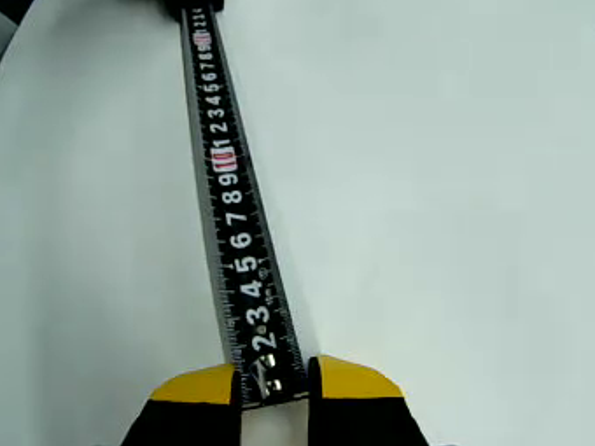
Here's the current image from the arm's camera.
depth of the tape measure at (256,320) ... 123 mm
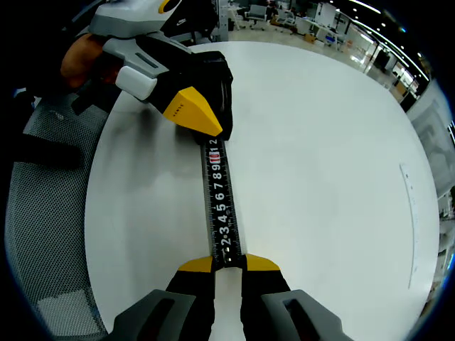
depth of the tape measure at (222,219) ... 119 mm
